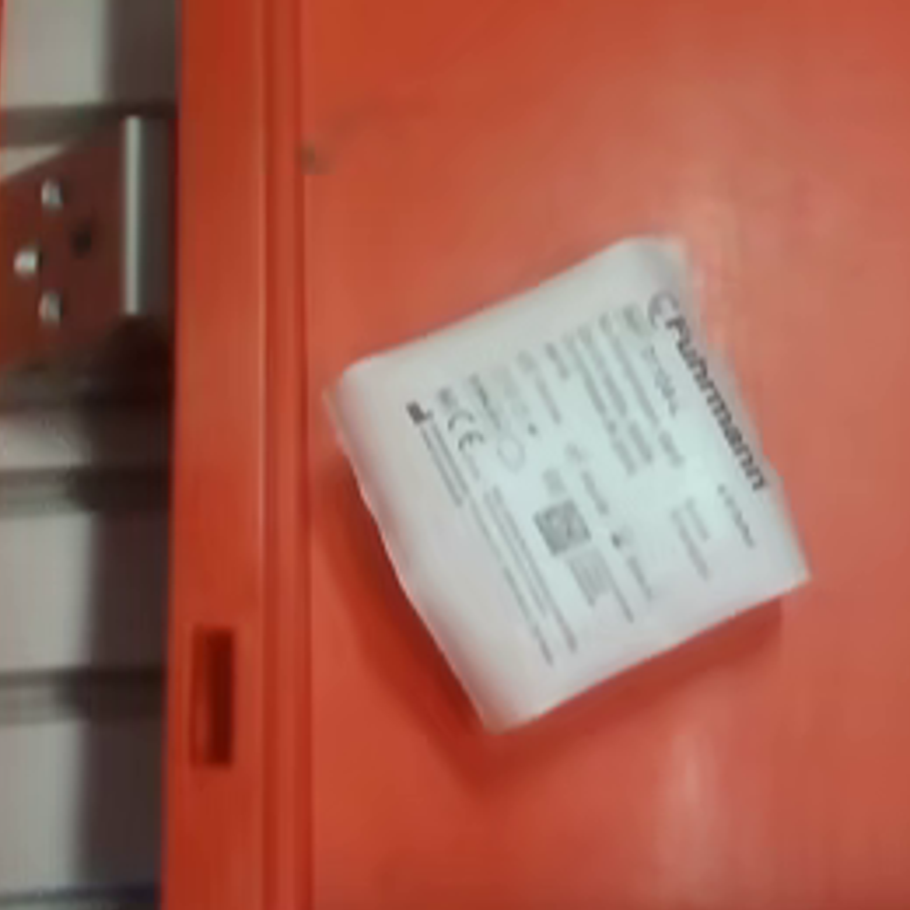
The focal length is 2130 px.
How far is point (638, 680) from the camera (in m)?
0.402
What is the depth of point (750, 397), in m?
0.425
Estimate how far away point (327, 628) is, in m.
0.403
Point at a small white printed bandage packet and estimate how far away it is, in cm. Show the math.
Pixel: (561, 474)
Endpoints: (393, 565), (740, 406)
Size in pixels = sqrt((740 - 393)^2 + (565 - 406)^2) = 382 px
True size: about 7.1 cm
Depth = focal length * true size / size in pixels = 2130 * 7.1 / 382 = 39.6 cm
